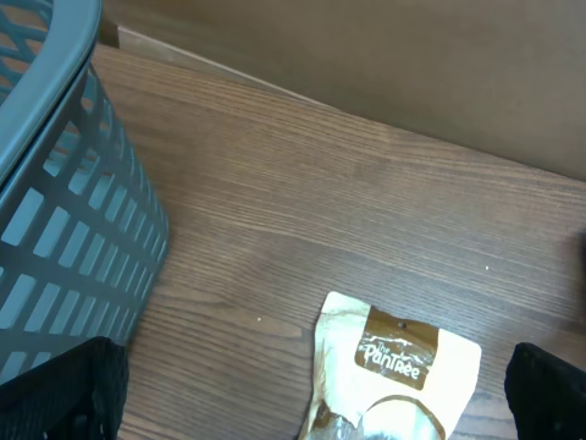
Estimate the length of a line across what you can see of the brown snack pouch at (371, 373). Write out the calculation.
True span: about 14.7 cm
Opposite edges: (314, 365), (472, 388)
Apparent span = sqrt((472 - 314)^2 + (388 - 365)^2) = 160 px
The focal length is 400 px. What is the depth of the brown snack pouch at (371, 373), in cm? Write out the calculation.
Distance from the camera = focal length * true span / apparent span = 400 * 14.7 / 160 = 36.8 cm
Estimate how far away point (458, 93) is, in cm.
40.9
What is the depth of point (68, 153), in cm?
18.9
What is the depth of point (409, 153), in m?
0.459
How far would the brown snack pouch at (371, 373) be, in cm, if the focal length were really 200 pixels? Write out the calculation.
Distance from the camera = focal length * true span / apparent span = 200 * 14.7 / 160 = 18.4 cm
